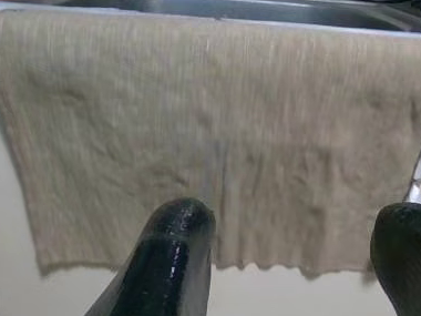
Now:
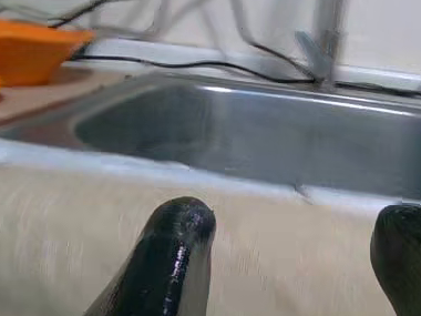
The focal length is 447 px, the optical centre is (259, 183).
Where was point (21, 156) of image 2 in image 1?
[28, 8]
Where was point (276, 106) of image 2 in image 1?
[203, 6]
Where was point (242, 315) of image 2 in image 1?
[186, 68]
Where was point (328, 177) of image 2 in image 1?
hidden
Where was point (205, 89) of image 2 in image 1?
out of view
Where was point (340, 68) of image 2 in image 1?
out of view
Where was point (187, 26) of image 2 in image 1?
out of view
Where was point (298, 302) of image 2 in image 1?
[216, 56]
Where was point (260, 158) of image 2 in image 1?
hidden
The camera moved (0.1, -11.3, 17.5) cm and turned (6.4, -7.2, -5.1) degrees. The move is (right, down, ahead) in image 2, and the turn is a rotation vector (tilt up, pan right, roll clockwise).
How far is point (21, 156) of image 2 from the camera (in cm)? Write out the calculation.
Same point in image 1: (28, 8)
Lens distortion: small
Without the rotation = (28, 8) rotated by (-6.4, 7.2, 5.1) degrees = (115, 55)
Disparity in y = 55 − 156 = -101 px
Pixels from centre = 55 − 183 = -128 px
Depth = (focal length × move down − pixels from centre × move ahead) / disparity = (447 × (-11.3) − (-128) × 17.5) / (-101) = (-5051.1 − (-2240)) / (-101) = -2811.1 / (-101) = 27.8 cm
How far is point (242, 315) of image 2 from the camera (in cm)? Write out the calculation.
Same point in image 1: (186, 68)
Lens distortion: small
Without the rotation = (186, 68) rotated by (-6.4, 7.2, 5.1) degrees = (252, 118)
Disparity in y = 118 − 315 = -197 px
Pixels from centre = 118 − 183 = -65 px
Depth = (focal length × move down − pixels from centre × move ahead) / disparity = (447 × (-11.3) − (-65) × 17.5) / (-197) = (-5051.1 − (-1137.5)) / (-197) = -3913.6 / (-197) = 19.9 cm
